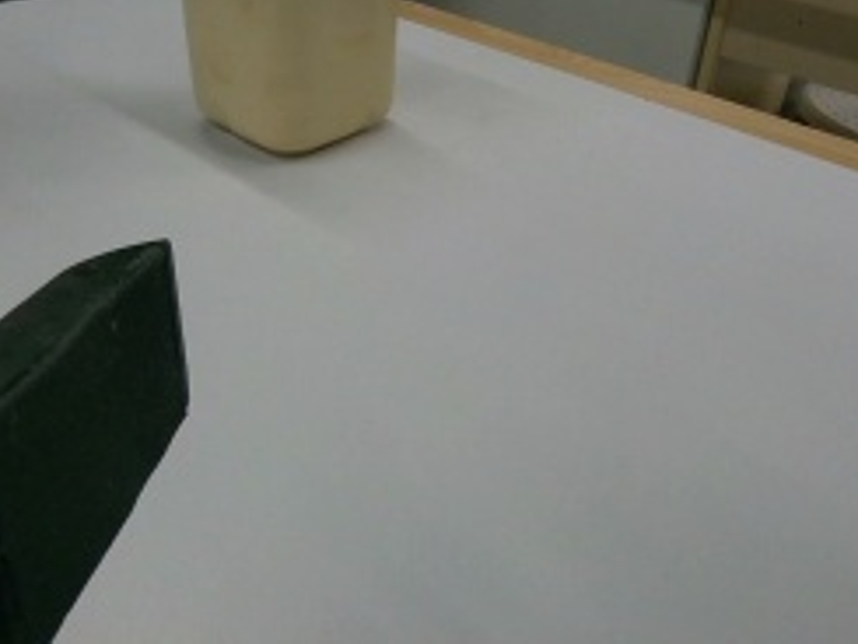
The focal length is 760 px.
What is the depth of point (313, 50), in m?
0.34
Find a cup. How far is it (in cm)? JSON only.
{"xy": [288, 5], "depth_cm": 32.1}
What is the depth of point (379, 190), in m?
0.34
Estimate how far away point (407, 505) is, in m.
0.20
